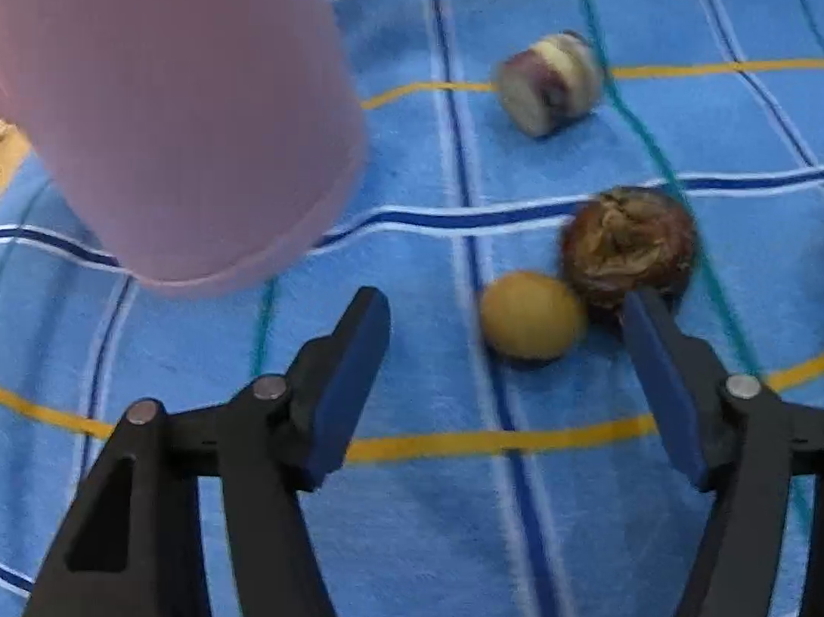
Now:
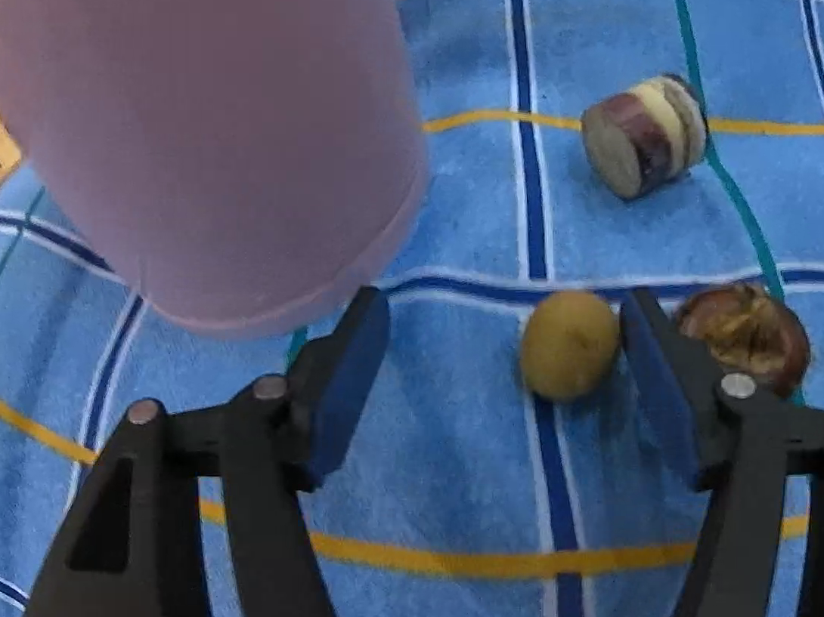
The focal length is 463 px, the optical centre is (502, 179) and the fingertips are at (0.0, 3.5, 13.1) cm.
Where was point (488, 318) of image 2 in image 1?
[427, 241]
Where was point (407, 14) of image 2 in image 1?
[340, 12]
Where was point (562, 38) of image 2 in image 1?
[474, 17]
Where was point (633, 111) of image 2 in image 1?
[532, 62]
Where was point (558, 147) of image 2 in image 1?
[475, 105]
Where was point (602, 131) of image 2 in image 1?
[508, 83]
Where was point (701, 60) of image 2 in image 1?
[600, 20]
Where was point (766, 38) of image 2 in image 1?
out of view
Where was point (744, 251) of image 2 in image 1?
[646, 168]
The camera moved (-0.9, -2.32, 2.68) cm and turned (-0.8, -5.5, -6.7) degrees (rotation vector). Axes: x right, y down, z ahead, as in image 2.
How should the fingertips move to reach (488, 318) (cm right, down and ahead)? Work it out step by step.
In image 1: (427, 241)
Lens distortion: small
Without the rotation = (427, 241) rotated by (0.8, 5.5, 6.7) degrees = (466, 227)
Shift in y = 227 − 318 = -91 px
Pixels from centre = 227 − 179 = 48 px
Depth = (focal length × move down − pixels from centre × move ahead) ÷ shift = (463 × (-2.32) − 48 × 2.68) ÷ (-91) = (-1074.16 − 128.64) ÷ (-91) = -1202.8 ÷ (-91) = 13.2 cm
Right of the camera = (x − centre x) × depth ÷ focal length = (488 − 502) × 13.2 ÷ 463 = -0.4 cm
Down from the camera = (y − centre y) × depth ÷ focal length = (318 − 179) × 13.2 ÷ 463 = 4.0 cm
Offset = (right, down, depth) − fingertips = (-0.4, 4.0, 13.2) − (0.0, 3.5, 13.1) = (-0.4, 0.5, 0.1) cm
Between the fingers? yes
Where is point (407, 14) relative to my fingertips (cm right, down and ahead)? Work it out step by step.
In image 1: (340, 12)
Lens distortion: too large to triangulate
Depth by eye ≈ 20.9 cm
Right of the camera ≈ -4.6 cm
Down from the camera ≈ -7.9 cm
Offset = (right, down, depth) − fingertips = (-4.6, -7.9, 20.9) − (0.0, 3.5, 13.1) = (-4.6, -11.4, 7.8) cm
Between the fingers? no
